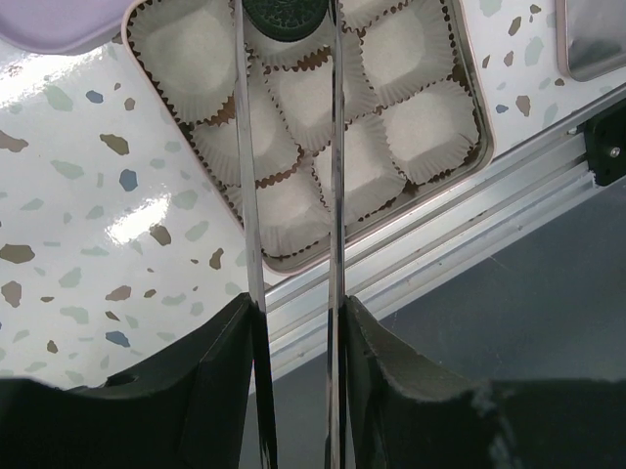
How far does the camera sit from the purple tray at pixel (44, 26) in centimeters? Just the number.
22.1
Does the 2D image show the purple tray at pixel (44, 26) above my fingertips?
yes
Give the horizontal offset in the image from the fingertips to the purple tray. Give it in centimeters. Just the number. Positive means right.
-15.1
